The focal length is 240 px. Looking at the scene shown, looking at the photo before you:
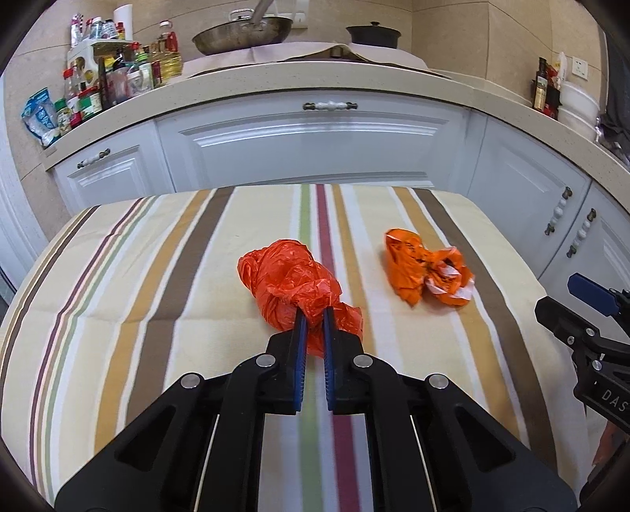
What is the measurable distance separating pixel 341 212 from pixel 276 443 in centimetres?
23.9

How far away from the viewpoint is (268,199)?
0.304m

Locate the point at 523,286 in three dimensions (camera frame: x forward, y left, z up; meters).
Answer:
(0.188, -0.221, -0.033)

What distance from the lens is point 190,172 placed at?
50.5cm

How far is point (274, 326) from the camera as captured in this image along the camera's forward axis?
127 millimetres

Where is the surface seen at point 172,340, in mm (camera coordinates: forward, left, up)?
(156, 111, -66)

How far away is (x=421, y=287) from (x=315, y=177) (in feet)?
1.509

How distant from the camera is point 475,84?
512 mm

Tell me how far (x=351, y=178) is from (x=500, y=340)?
52.4 centimetres

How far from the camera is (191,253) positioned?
0.752 feet

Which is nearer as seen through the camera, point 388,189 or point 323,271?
point 323,271

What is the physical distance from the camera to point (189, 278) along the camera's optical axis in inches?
8.03

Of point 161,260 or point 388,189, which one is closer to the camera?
point 161,260

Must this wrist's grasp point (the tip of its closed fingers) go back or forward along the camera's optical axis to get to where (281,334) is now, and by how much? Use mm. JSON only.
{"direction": "back", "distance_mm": 33}

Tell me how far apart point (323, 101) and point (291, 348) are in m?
0.516

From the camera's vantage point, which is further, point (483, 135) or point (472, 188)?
point (472, 188)

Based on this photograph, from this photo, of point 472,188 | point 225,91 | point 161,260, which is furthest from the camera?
point 472,188

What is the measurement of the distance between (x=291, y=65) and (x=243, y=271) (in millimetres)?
452

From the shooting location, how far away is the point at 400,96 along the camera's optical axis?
45.9cm

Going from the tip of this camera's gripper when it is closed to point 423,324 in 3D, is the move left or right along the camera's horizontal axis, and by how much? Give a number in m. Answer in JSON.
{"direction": "right", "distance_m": 0.082}

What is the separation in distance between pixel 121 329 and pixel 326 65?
1.765ft

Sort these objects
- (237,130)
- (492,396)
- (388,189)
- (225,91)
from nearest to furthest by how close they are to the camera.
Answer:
(492,396)
(388,189)
(225,91)
(237,130)

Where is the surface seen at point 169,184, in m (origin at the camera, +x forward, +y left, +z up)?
(0.502, 0.362, 0.174)

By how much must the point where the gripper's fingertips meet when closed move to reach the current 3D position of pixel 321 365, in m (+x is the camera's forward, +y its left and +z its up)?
(0.018, -0.004, -0.038)

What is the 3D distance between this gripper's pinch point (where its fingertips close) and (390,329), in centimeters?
6.9

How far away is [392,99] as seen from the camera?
46.3cm

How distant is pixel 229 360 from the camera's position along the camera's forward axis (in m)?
0.149
